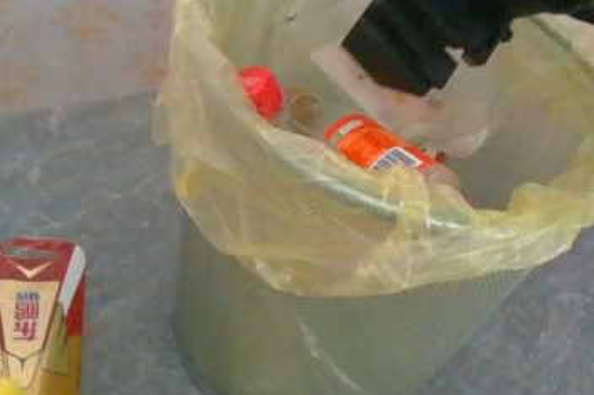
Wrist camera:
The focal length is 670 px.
Moving the red cap seen at x=260, y=91 toward the orange label: is that a move to the left or to the right in this view?
Right
Down or up: in the picture, where is the bin seen at x=316, y=335 compared with the orange label?
Down
Looking at this shot, are the fingertips on the right side of the bin seen at x=316, y=335?
Yes
Assuming the red cap seen at x=260, y=91 stays put, should the bin seen at x=316, y=335 be carried down or up in the picture to reach it?
Up
fingertips past the bin seen at x=316, y=335 after moving the gripper 31 cm forward?
Yes
